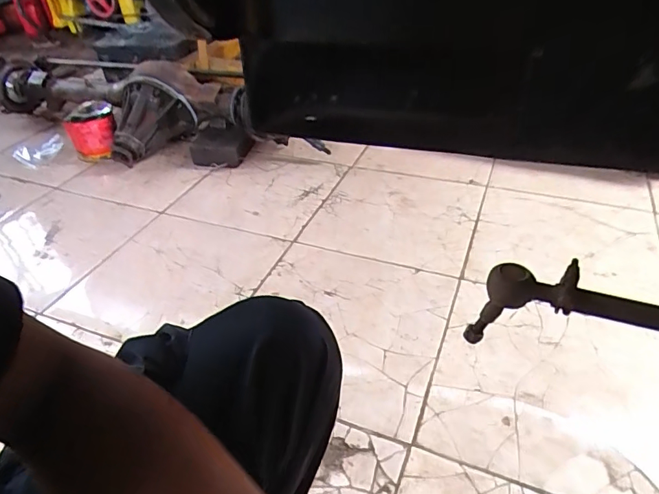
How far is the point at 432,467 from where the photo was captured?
69.4 centimetres

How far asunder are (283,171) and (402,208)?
0.377 meters

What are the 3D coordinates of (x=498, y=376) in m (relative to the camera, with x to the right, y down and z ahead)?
(0.294, 0.225, 0.807)

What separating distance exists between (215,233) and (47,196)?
0.541 m

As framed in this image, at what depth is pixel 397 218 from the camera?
1185mm

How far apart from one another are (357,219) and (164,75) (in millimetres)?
755

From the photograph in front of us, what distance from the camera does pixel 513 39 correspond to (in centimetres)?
30.6

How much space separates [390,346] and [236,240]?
472mm

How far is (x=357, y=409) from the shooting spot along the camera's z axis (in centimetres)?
77.4

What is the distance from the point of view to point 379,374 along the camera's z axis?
0.822 m

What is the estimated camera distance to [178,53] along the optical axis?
1695 millimetres

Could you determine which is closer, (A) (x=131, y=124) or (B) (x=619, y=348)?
(B) (x=619, y=348)

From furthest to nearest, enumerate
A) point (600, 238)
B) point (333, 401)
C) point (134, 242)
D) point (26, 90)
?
point (26, 90) → point (134, 242) → point (600, 238) → point (333, 401)

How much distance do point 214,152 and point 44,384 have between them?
1.196m

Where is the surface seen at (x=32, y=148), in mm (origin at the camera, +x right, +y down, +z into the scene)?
(-929, -308, 1454)

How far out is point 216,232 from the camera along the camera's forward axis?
1.152m

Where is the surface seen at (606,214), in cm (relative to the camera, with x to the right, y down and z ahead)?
(67.2, -7.9, 113.1)

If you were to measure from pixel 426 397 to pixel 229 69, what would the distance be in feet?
4.085

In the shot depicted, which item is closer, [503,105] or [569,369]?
[503,105]

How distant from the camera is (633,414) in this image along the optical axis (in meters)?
0.739

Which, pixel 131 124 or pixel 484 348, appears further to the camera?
pixel 131 124

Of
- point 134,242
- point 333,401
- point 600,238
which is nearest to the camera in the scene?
point 333,401

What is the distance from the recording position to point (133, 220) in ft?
3.931
